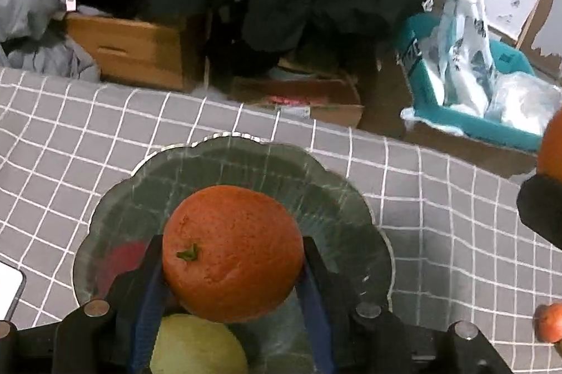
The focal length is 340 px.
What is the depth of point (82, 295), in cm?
21.7
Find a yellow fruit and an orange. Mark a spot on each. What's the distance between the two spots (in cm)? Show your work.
Yellow fruit: at (199, 361), depth ≈ 18.1 cm
Orange: at (230, 246), depth ≈ 9.0 cm
Difference in the image plane ≈ 10.3 cm
Depth difference = 18.1 − 9.0 = 9.1 cm
Total distance = √(difference in the image plane² + depth difference²) = √(10.3² + 9.1²) = 13.7 cm
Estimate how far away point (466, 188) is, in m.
0.316
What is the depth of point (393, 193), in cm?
31.3
